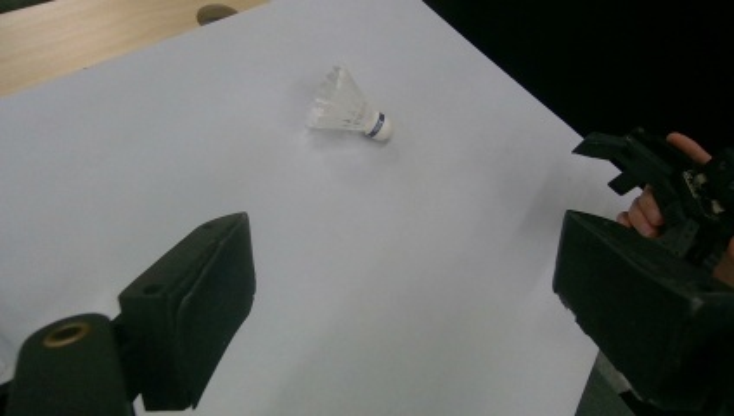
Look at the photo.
* **closer to camera (the point at (658, 347) vs the shuttlecock @ (347, 108)):** The point at (658, 347).
* **farthest of the point at (54, 28) and the point at (61, 170):** The point at (54, 28).
* **the point at (170, 186) distance from viewpoint:** 29.1 centimeters.
* **distance camera to the point at (347, 158):** 35.7 centimeters.
* **range to the point at (366, 162):** 36.3 centimeters.
* **distance camera to the point at (435, 162):** 39.2 centimeters.
